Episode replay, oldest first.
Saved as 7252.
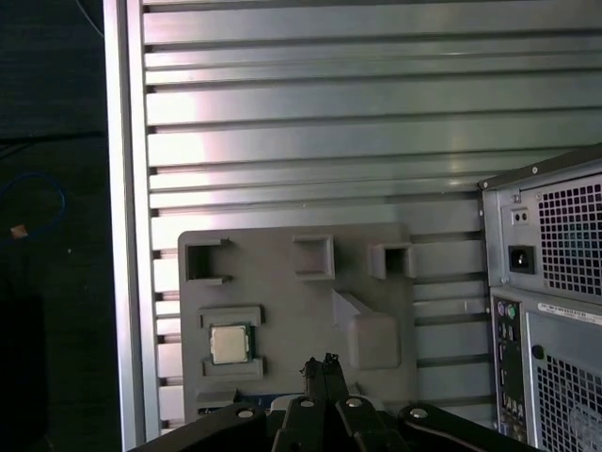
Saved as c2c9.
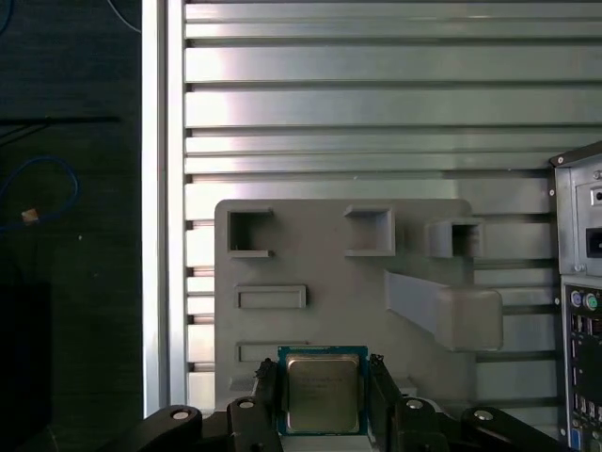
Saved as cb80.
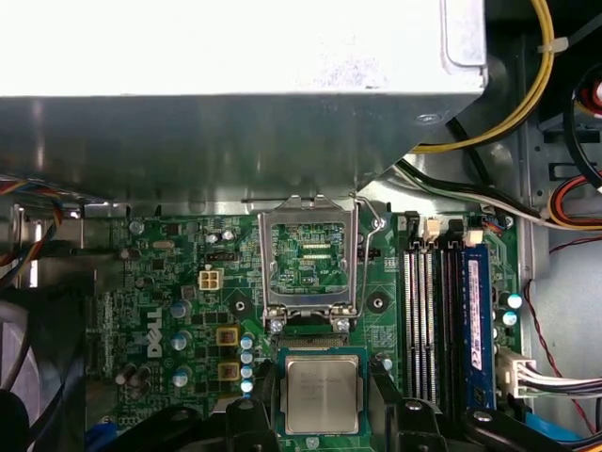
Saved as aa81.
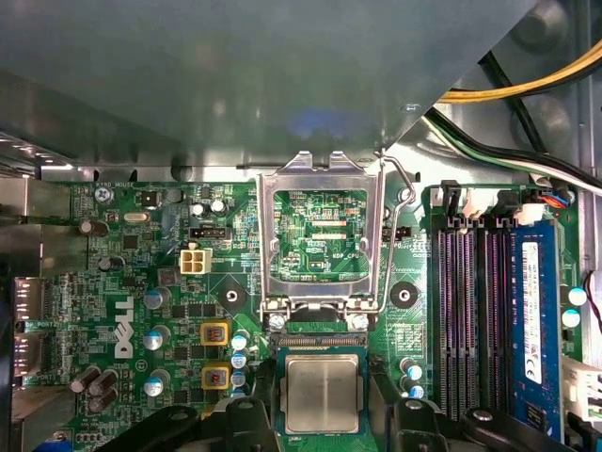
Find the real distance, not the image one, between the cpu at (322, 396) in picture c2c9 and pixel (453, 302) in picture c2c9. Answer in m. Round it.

0.08

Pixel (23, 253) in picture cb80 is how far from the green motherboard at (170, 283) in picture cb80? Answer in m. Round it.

0.07

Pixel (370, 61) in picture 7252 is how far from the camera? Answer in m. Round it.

0.37

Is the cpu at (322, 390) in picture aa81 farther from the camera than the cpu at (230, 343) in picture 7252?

no

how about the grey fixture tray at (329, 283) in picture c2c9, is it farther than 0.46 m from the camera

no

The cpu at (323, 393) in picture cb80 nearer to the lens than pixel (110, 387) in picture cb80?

yes

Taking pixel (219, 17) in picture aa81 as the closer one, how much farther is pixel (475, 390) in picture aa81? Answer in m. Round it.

0.10

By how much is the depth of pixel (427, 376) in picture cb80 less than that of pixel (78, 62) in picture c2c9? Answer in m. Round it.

0.98

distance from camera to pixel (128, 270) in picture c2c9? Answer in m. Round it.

1.16

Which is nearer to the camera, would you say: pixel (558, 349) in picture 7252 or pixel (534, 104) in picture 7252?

pixel (558, 349) in picture 7252

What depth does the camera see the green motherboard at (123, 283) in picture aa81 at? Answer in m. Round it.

0.16

